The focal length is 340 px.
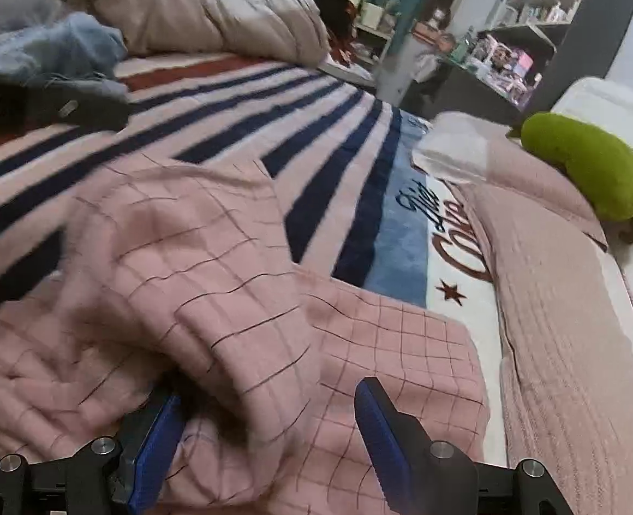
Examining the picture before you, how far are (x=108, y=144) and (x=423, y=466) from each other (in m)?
0.371

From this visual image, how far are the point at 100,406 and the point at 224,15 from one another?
877 millimetres

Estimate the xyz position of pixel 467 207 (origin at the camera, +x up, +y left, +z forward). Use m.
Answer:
(0.094, -0.271, 0.556)

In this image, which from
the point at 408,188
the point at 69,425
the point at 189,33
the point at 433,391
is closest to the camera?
the point at 69,425

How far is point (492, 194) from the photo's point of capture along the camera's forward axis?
53.0cm

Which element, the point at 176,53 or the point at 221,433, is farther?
the point at 176,53

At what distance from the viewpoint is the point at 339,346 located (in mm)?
192

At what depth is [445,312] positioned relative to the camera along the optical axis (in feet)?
1.018

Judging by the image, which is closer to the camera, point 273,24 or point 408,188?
point 408,188

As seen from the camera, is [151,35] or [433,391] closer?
[433,391]

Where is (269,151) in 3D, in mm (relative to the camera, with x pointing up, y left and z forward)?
(136, 56, 411)

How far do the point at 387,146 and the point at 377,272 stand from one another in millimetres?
413

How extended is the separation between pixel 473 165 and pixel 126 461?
68.6 centimetres

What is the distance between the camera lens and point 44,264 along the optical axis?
16.5 centimetres

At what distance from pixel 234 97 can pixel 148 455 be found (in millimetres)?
581

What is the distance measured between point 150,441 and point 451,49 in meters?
2.966

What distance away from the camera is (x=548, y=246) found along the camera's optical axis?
1.334 ft

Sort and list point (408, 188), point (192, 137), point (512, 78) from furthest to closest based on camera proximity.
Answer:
point (512, 78)
point (408, 188)
point (192, 137)

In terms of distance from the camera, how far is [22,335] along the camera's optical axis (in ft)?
0.385

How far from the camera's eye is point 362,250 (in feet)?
1.070

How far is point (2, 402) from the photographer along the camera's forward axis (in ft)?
0.285

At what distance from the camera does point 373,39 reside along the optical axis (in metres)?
2.193

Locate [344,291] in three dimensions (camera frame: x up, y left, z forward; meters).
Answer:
(-0.022, -0.019, 0.224)
